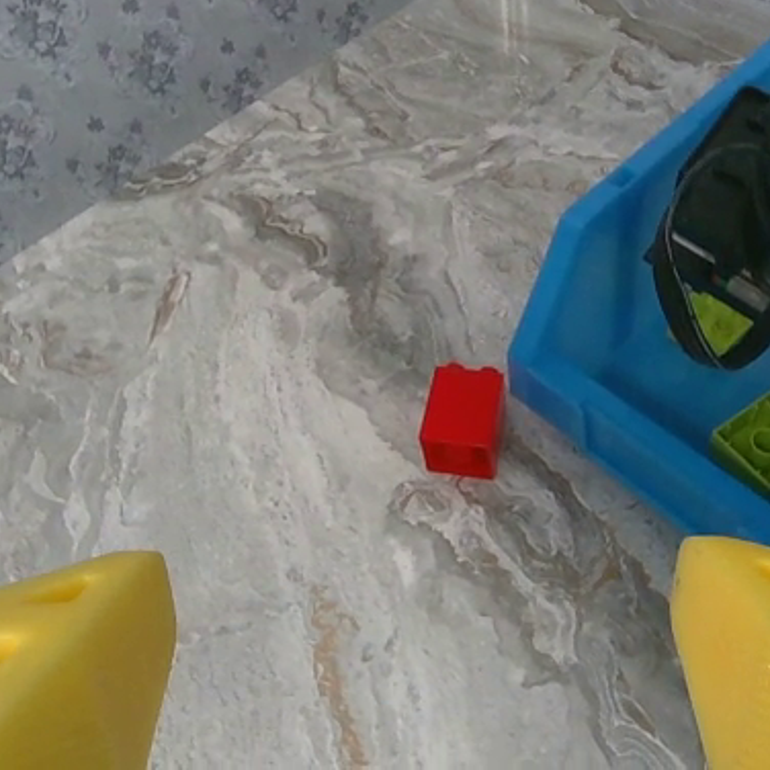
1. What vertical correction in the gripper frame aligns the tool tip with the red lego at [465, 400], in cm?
down by 12.7
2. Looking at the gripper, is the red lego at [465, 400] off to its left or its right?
right
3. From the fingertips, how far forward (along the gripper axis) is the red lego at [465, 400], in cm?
22.8
